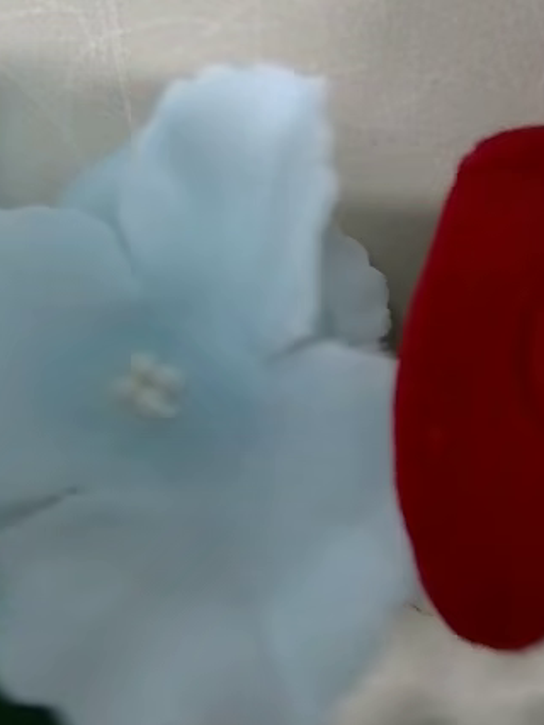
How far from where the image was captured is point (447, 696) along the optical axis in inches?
4.07

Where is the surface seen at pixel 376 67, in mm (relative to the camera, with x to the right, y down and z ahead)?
(12, -33, 77)

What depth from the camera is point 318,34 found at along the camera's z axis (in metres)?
0.077

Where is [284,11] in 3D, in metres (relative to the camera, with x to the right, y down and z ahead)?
(0.002, -0.039, 0.077)

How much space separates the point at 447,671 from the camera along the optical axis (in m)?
0.102

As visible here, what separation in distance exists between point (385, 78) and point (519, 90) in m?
0.015

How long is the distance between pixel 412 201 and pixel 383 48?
17 millimetres

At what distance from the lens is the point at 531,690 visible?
9.9 centimetres

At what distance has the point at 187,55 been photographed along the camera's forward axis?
81mm

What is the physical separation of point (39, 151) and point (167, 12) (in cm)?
2.4

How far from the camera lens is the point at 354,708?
10.9cm

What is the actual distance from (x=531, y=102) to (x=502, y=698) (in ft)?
0.287

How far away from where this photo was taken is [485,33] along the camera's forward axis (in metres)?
0.073

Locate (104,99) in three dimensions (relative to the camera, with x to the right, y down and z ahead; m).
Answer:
(-0.020, -0.032, 0.085)

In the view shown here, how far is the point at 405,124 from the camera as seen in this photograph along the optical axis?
0.078 meters

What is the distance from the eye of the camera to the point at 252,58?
8.0 cm

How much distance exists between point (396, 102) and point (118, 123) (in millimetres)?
34
